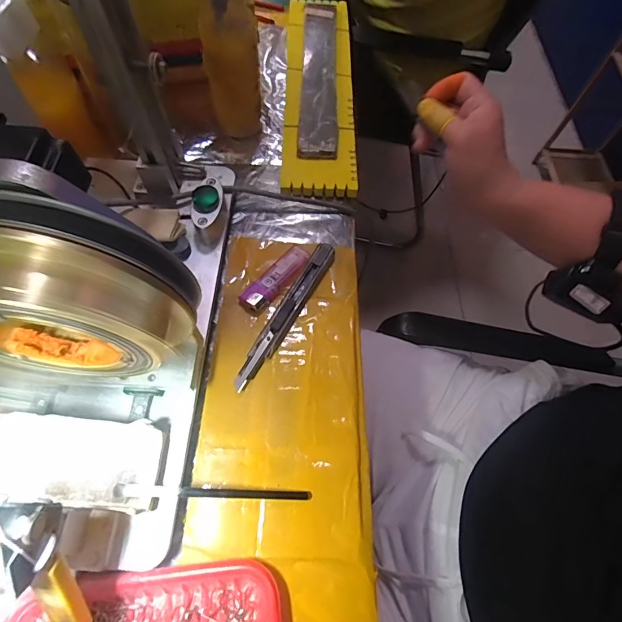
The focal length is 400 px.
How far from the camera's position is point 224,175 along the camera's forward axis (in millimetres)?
403

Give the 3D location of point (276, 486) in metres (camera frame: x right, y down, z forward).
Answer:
(-0.025, 0.129, 0.291)

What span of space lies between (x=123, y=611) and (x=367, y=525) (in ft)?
0.56

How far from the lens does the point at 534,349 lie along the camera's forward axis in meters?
0.53

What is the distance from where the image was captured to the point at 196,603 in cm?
25.9

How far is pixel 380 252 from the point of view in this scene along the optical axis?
53.60 inches

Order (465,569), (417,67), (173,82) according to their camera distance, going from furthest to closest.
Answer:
(417,67) > (173,82) > (465,569)

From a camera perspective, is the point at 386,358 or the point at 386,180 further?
the point at 386,180

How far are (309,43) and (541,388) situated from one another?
20.20 inches

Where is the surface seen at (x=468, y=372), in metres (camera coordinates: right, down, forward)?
(0.203, 0.080, 0.511)

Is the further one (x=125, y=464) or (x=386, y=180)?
(x=386, y=180)

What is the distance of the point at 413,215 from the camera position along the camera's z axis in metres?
1.21

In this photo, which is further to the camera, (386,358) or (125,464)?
(386,358)

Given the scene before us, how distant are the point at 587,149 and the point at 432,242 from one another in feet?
2.65

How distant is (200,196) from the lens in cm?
35.4

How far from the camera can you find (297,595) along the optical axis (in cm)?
26.5

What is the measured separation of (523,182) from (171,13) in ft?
1.25

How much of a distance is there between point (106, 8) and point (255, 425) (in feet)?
0.97

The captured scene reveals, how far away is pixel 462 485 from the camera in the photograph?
38.8 centimetres

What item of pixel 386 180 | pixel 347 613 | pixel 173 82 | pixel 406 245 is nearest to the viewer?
pixel 347 613

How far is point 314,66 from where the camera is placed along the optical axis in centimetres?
49.5

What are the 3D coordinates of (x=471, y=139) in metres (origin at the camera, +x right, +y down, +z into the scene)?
(0.152, -0.163, 0.378)

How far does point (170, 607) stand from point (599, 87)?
1.76 metres
